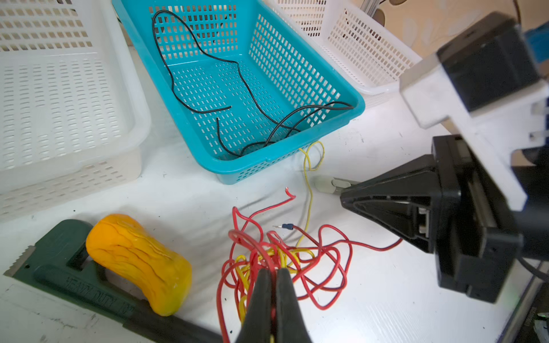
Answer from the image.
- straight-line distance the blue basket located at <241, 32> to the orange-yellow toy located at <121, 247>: 44.0 cm
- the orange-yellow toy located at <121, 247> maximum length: 11.2 cm
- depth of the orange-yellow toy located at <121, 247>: 18.5 cm
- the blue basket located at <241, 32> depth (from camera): 42.9 cm
